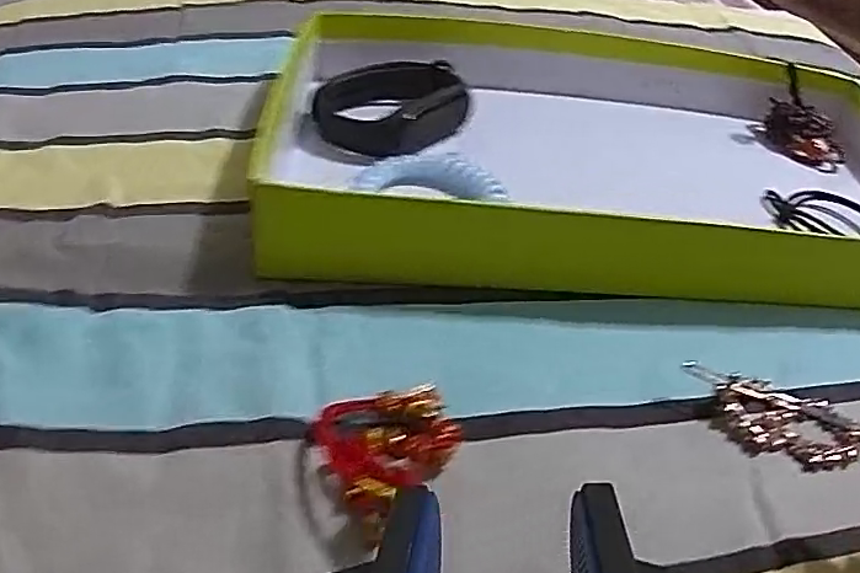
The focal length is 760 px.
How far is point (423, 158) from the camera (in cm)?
27.4
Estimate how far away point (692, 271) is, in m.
0.241
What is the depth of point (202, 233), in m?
0.240
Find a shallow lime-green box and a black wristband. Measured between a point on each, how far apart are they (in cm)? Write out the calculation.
Shallow lime-green box: at (633, 164), depth ≈ 31.3 cm
Black wristband: at (428, 96), depth ≈ 29.0 cm
Offset across the image ≈ 8.7 cm
Depth offset = 31.3 - 29.0 = 2.3 cm
Total distance = √(offset across the image² + depth offset²) = √(8.7² + 2.3²) = 9.0 cm
